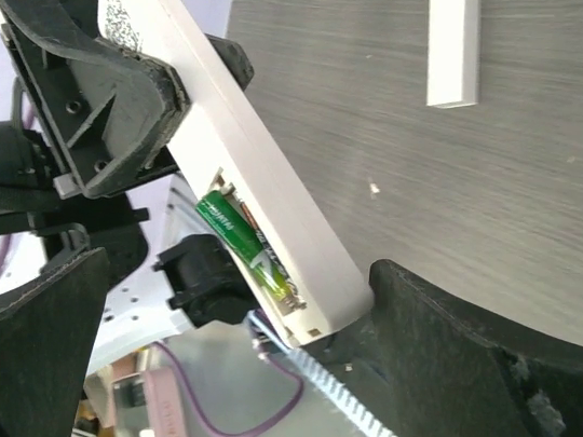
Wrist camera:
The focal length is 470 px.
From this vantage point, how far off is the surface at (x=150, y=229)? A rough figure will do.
About 80 cm.
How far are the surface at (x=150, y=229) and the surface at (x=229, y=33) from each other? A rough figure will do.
About 36 cm.
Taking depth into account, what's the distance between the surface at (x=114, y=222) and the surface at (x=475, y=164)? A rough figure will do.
About 28 cm.
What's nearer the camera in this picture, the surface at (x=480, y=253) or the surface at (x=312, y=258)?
The surface at (x=312, y=258).
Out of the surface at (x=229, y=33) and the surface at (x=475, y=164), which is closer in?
The surface at (x=475, y=164).
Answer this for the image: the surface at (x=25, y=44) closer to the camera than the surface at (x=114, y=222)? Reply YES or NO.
YES.
